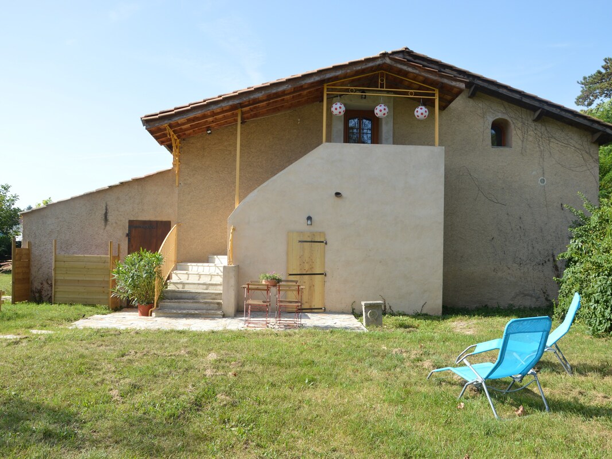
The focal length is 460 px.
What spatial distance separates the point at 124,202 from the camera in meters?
13.4

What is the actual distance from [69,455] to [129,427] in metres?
0.57

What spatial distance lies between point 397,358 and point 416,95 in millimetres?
8457

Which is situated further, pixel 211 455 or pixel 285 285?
pixel 285 285

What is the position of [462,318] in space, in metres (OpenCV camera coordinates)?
(3.61, 2.06, 10.64)

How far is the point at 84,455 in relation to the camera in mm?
3563

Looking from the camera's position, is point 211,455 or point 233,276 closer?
point 211,455

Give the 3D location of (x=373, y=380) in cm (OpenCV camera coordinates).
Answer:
(80, 180, 553)

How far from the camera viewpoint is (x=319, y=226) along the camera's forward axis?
36.5ft

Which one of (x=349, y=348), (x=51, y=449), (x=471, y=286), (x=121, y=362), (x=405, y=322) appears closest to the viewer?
(x=51, y=449)

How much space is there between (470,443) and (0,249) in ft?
85.9

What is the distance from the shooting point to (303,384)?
17.4 feet

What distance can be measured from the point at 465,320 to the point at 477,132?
18.9 feet

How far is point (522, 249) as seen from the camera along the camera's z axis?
1318cm

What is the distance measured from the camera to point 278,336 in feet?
26.2

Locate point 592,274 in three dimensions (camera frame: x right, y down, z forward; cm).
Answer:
(553, 87, 882)

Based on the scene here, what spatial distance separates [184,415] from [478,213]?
428 inches

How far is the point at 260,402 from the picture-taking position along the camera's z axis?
470 cm

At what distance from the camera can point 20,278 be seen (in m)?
11.9

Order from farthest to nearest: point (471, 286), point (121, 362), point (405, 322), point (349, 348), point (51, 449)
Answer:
point (471, 286) → point (405, 322) → point (349, 348) → point (121, 362) → point (51, 449)

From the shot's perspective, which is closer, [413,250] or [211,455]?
[211,455]

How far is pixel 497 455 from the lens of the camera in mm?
3650

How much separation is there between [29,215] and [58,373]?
365 inches
